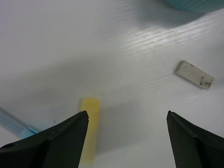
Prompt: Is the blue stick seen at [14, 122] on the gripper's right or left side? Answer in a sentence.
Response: Relative to my fingers, the blue stick seen at [14, 122] is on my left.

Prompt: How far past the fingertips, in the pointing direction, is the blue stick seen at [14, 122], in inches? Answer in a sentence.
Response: The blue stick seen at [14, 122] lies ahead of the gripper tips, along the gripper axis, by 1.2 in.

